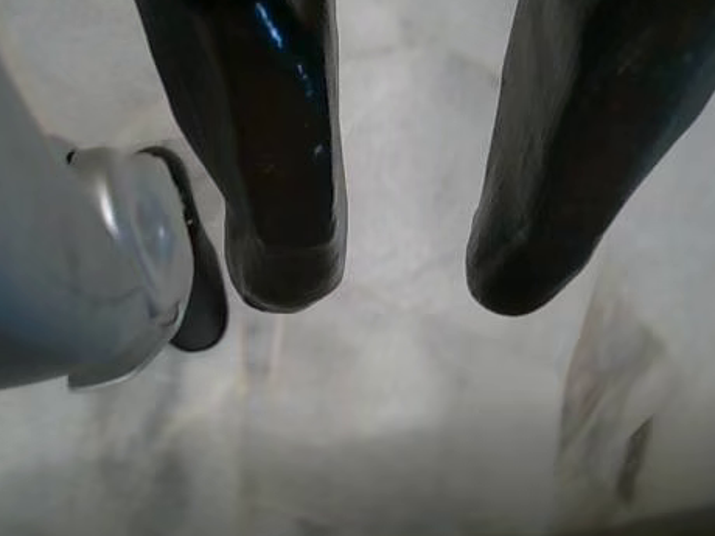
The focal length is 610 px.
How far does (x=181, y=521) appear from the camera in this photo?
1.873 feet

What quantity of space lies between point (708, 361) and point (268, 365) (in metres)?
0.500

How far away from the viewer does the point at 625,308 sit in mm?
668

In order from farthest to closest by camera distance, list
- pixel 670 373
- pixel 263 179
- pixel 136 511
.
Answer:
pixel 670 373 → pixel 136 511 → pixel 263 179

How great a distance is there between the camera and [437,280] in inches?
24.67

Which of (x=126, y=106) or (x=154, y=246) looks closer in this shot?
(x=154, y=246)

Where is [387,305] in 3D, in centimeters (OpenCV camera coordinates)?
(3.0, 3.8, 61.7)

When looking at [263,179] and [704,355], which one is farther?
[704,355]

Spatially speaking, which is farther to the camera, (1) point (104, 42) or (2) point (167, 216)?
(1) point (104, 42)

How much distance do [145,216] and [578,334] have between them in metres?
0.507

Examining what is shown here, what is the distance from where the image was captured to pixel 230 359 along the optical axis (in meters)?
0.591

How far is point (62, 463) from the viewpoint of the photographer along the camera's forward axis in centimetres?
55.8

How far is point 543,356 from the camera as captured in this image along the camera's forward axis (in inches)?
25.35

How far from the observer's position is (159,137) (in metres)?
0.576

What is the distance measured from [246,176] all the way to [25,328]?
0.447 ft

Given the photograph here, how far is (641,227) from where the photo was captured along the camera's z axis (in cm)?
67.6

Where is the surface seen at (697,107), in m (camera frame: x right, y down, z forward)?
(0.034, -0.016, 0.061)

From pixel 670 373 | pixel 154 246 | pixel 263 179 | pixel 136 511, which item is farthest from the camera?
pixel 670 373

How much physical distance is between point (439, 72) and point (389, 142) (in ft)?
0.296

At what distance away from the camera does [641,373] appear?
67.0cm

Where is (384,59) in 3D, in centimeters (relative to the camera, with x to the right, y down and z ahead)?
(2.7, -20.7, 62.0)

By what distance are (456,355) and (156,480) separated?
317 mm

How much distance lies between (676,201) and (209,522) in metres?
0.604
